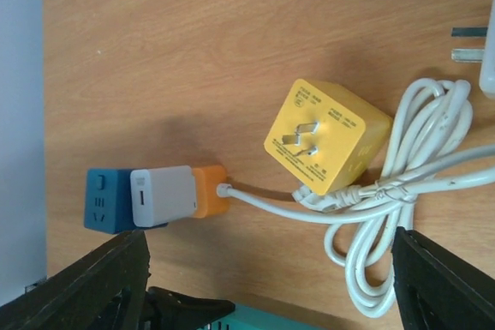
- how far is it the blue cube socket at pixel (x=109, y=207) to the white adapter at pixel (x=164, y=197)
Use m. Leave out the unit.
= 0.054
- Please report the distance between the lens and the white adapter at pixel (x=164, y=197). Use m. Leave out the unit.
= 0.300
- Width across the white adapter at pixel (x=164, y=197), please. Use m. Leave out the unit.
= 0.057
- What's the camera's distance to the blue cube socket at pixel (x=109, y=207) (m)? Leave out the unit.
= 0.306
